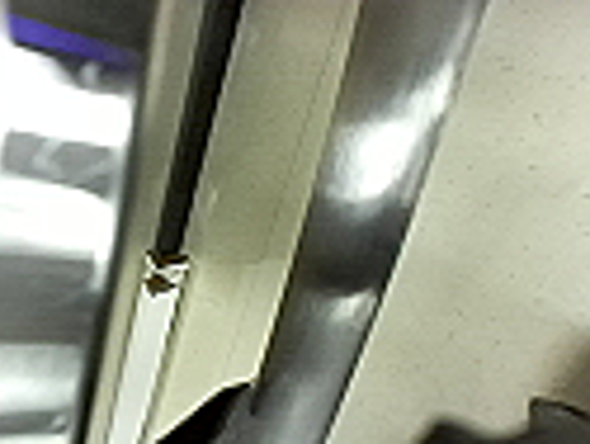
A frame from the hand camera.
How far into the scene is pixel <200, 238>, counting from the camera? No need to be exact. approx. 104 centimetres
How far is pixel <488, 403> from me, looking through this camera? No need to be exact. approx. 67 centimetres
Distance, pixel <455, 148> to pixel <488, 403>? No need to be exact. approx. 42 centimetres
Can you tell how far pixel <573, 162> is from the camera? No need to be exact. approx. 59 centimetres
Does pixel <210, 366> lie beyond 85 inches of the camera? no
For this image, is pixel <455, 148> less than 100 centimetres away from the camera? yes
